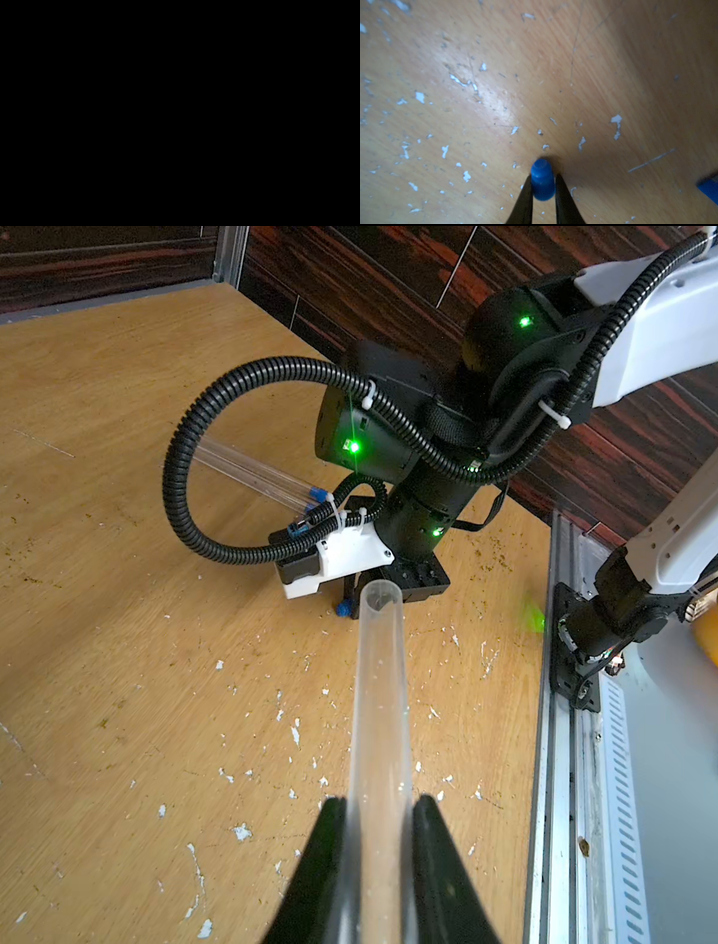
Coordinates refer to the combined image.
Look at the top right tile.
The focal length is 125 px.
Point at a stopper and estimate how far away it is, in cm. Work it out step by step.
Position in the image: (543, 179)
Opposite edges: (531, 181), (554, 177)
Apparent span = sqrt((554 - 531)^2 + (181 - 177)^2) = 23 px
Real span: about 1.5 cm
Depth = focal length * real span / apparent span = 125 * 1.5 / 23 = 8.2 cm
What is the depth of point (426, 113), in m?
0.076
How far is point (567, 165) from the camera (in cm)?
8.7
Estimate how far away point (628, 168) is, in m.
0.086
